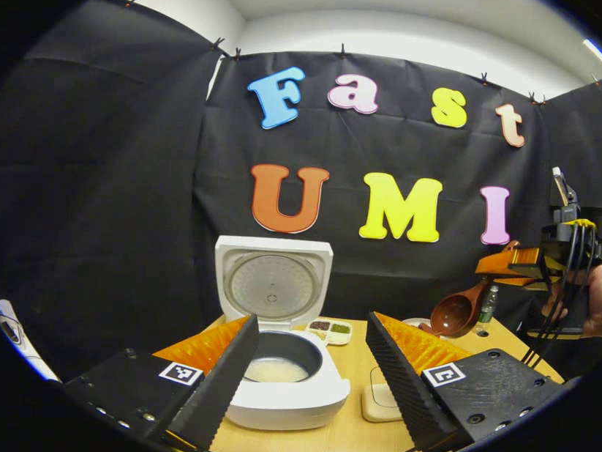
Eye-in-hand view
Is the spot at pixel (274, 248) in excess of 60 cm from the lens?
no
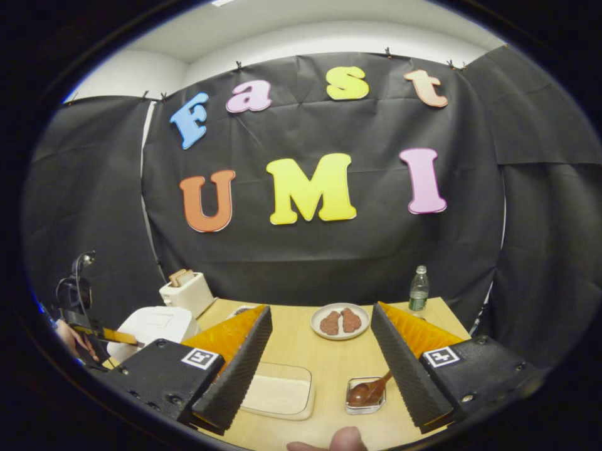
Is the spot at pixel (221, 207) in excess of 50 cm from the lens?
yes
